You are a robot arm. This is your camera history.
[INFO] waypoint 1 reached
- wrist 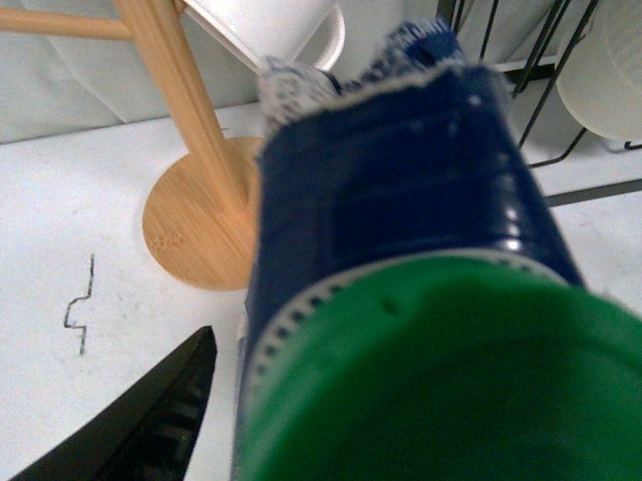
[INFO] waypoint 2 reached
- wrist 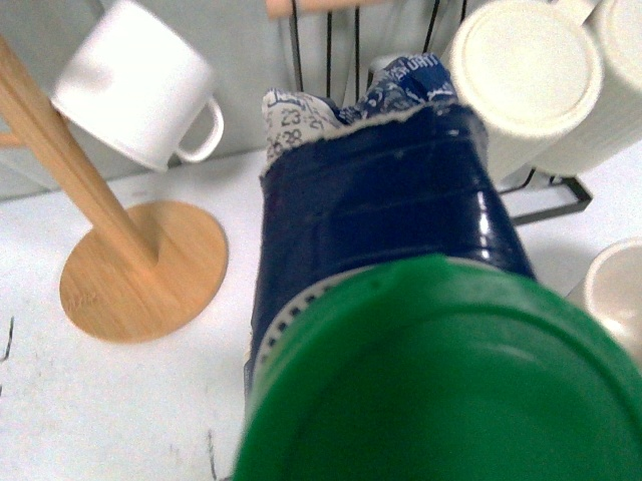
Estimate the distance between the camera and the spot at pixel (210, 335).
Approximately 288 millimetres
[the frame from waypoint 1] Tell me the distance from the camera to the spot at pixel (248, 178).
Approximately 287 millimetres
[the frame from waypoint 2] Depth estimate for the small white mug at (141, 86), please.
Approximately 202 millimetres
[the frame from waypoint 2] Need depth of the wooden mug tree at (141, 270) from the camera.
Approximately 301 millimetres
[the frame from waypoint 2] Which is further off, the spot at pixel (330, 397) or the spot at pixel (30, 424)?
The spot at pixel (30, 424)
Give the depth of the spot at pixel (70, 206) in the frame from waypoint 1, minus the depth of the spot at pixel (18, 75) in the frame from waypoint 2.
126 millimetres
